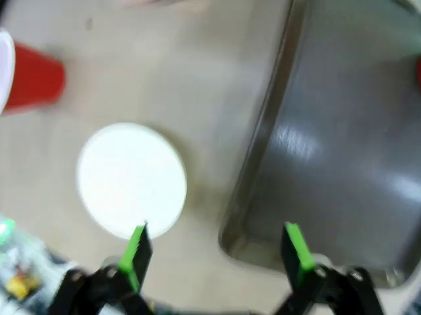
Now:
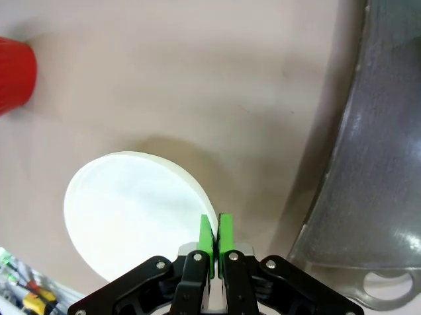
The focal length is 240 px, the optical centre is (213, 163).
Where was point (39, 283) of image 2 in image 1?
[28, 265]
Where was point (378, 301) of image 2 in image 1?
hidden
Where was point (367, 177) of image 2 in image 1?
[283, 176]
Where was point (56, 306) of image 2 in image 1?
[39, 291]
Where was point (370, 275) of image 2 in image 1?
hidden
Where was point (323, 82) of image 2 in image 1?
[248, 107]
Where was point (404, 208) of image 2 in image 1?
[322, 206]
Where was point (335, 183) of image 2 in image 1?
[257, 177]
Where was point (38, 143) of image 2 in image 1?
[58, 133]
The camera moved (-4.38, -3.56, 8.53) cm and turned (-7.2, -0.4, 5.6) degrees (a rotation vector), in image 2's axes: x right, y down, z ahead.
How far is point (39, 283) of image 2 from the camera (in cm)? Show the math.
In image 1: (28, 265)
Lens distortion: too large to triangulate
Estimated depth: about 49.9 cm
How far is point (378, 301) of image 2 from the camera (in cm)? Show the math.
In image 1: hidden, so can't triangulate
Estimated depth: about 17.2 cm
